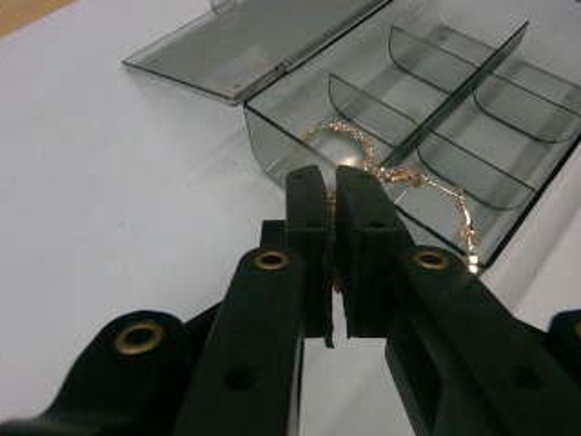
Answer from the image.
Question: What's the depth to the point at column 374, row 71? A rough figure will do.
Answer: 25 centimetres

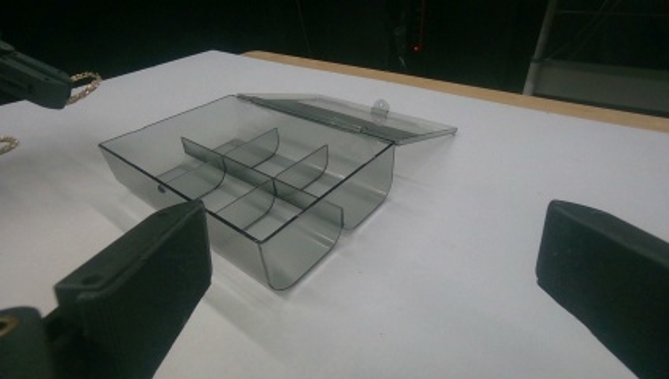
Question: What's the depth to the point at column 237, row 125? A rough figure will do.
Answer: 34 centimetres

